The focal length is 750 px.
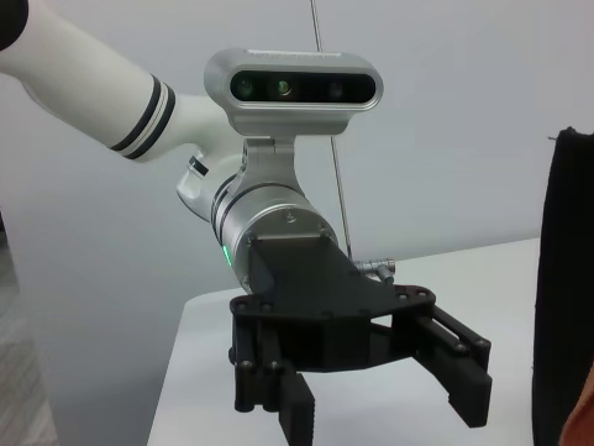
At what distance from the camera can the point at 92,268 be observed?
2.829ft

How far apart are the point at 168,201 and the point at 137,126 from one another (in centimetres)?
36.0

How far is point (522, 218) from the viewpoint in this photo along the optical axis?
86.6 centimetres

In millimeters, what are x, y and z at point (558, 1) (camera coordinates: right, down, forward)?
(284, -240, 810)

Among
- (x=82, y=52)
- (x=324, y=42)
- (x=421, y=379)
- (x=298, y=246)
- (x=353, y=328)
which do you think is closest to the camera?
(x=353, y=328)

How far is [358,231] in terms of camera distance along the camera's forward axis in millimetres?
858

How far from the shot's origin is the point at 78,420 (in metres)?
0.906

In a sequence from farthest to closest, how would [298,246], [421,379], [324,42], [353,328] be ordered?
1. [324,42]
2. [421,379]
3. [298,246]
4. [353,328]

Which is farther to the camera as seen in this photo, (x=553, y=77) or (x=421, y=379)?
(x=553, y=77)

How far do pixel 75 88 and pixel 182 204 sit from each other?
15.40 inches

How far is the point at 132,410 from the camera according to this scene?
0.906m

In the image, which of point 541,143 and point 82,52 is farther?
point 541,143

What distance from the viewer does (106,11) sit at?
31.13 inches

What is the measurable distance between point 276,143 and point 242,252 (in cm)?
7.1

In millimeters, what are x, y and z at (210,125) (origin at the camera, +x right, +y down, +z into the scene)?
(-60, -68, 521)

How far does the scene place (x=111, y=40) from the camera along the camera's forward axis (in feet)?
2.619

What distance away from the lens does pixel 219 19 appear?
2.610 ft

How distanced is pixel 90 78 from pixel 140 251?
0.417m

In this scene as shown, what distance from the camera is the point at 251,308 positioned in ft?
1.073

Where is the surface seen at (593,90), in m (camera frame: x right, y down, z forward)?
(0.331, -0.148, 0.836)

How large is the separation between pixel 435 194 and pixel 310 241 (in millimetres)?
472

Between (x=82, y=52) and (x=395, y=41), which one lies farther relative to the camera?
(x=395, y=41)

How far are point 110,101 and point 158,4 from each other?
0.352m
